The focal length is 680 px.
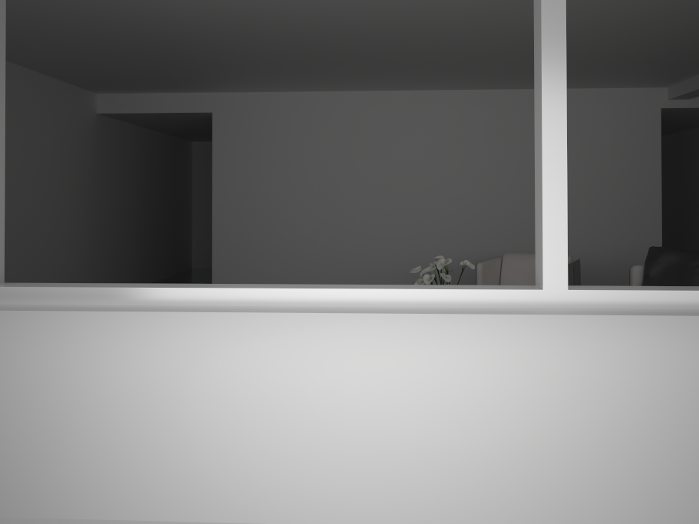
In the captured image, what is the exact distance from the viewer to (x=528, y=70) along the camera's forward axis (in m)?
6.53

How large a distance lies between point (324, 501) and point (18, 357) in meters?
1.30

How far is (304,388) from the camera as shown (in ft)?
8.58

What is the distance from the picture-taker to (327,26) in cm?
482

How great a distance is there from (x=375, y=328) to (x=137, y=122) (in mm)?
7272

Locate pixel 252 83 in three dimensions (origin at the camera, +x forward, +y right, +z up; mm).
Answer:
(7228, -1067, 1950)

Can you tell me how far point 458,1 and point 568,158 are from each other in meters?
3.99

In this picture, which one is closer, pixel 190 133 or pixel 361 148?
pixel 361 148

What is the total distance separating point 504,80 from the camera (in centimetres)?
708

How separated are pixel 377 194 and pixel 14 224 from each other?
381 cm

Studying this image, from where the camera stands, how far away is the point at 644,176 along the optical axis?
7685 millimetres

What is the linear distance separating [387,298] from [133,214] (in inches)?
302

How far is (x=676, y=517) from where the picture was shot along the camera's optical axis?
2.58 metres

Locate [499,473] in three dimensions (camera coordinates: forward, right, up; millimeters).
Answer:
(2604, 557, -779)

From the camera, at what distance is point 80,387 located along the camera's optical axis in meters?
2.66

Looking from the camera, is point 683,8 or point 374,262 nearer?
point 683,8

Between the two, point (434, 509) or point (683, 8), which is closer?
point (434, 509)

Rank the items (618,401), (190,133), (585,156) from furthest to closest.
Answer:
1. (190,133)
2. (585,156)
3. (618,401)

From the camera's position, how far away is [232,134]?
25.9 feet

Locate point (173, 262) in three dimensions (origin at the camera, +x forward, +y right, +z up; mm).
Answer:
(11088, -2869, -8)

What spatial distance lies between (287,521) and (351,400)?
0.52 m

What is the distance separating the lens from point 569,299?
222 centimetres

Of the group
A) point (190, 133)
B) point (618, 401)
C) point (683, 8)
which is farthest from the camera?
point (190, 133)
